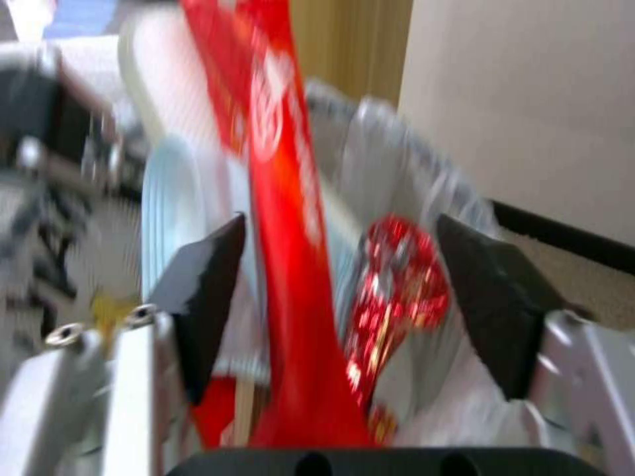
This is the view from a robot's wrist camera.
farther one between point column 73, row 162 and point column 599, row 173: point column 599, row 173
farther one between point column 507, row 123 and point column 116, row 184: point column 507, row 123
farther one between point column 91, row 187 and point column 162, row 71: point column 162, row 71
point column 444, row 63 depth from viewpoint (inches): 34.0
